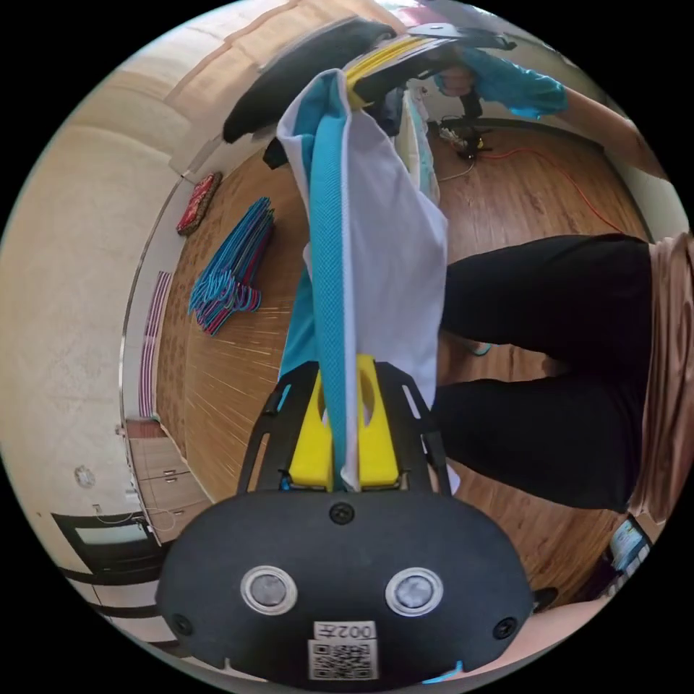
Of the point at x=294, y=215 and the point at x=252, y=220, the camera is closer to the point at x=252, y=220.
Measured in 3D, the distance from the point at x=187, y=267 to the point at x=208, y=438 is 54.1 in.
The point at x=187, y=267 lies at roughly 49.3 in from the camera.
